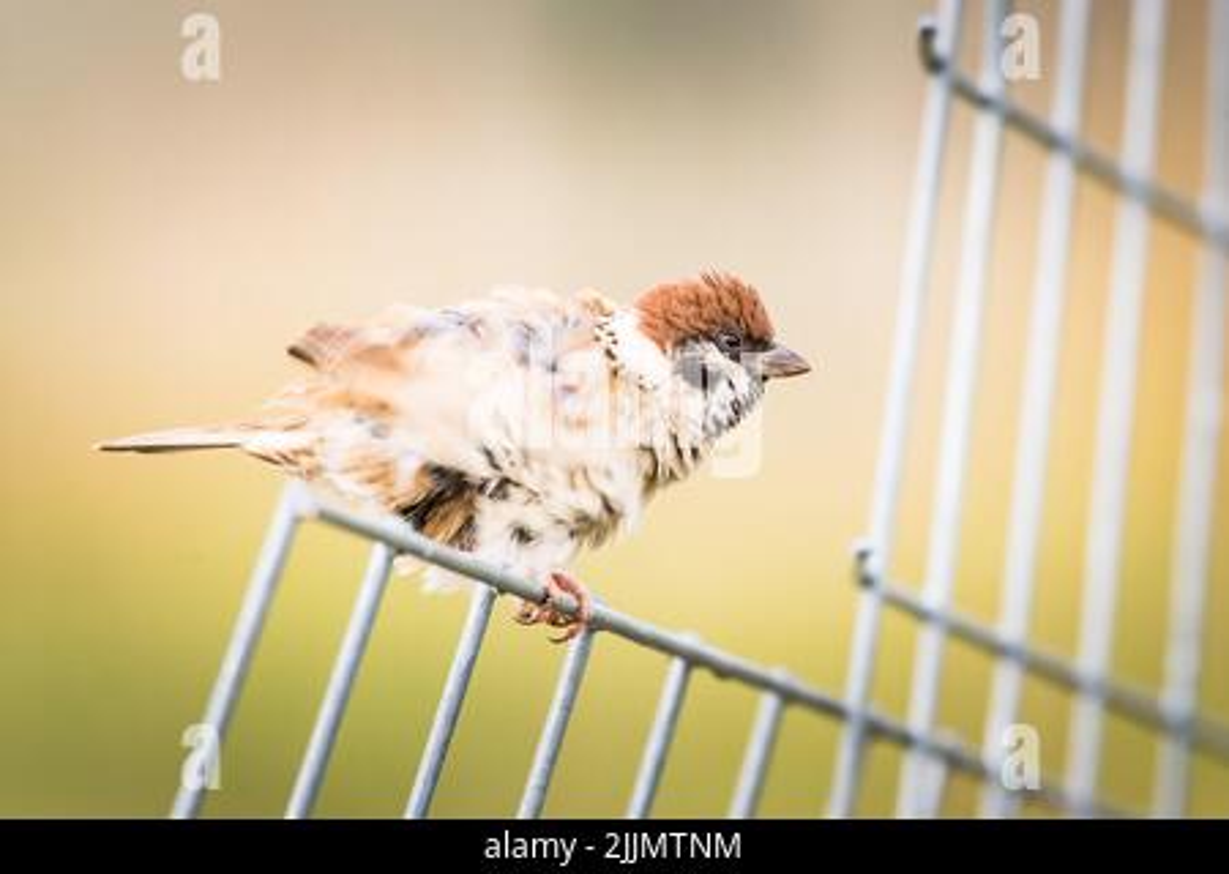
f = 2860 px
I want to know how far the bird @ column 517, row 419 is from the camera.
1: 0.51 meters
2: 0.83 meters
1: 0.51 meters

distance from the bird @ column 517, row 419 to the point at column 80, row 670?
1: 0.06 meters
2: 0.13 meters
2: 0.13 meters

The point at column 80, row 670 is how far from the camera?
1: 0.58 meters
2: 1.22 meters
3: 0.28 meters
1: 0.58 meters

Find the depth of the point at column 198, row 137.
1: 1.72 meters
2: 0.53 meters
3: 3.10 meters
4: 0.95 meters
2: 0.53 meters

